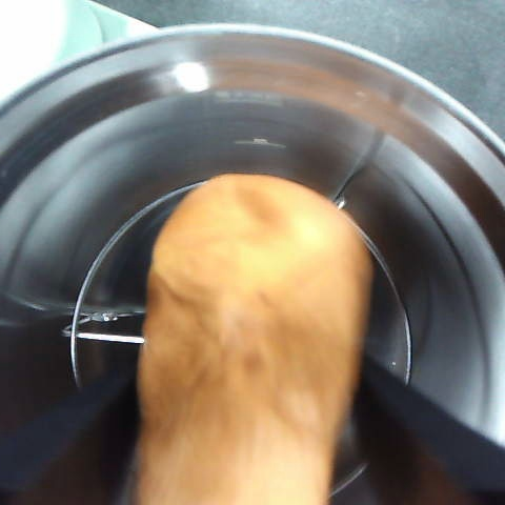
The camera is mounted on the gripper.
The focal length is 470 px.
The gripper-frame move from the fingertips to the small steamer is 5 cm to the right, 3 cm up and 1 cm back.
To face the potato head-on, the hand should translate 0 cm to the right and 3 cm up.
